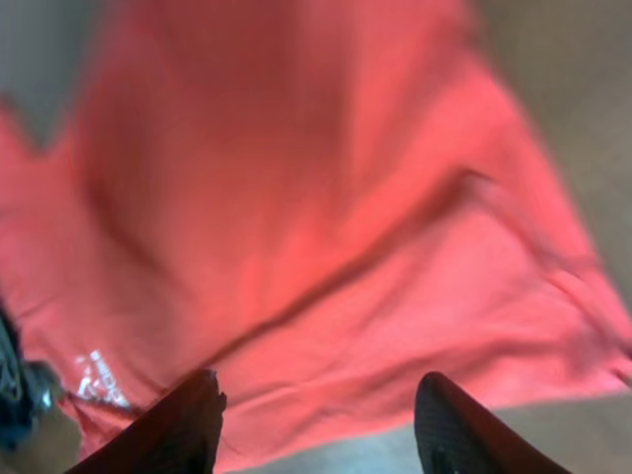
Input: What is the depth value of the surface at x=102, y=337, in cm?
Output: Approx. 48.3 centimeters.
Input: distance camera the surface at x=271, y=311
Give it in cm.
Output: Approx. 31.8 centimeters.
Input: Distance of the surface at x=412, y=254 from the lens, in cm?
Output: Approx. 23.9 centimeters.
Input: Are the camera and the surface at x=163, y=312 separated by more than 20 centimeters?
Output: Yes.
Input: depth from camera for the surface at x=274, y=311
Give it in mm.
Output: Approx. 318 millimeters.
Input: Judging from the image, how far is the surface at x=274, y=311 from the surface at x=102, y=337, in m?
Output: Approx. 0.275 meters.
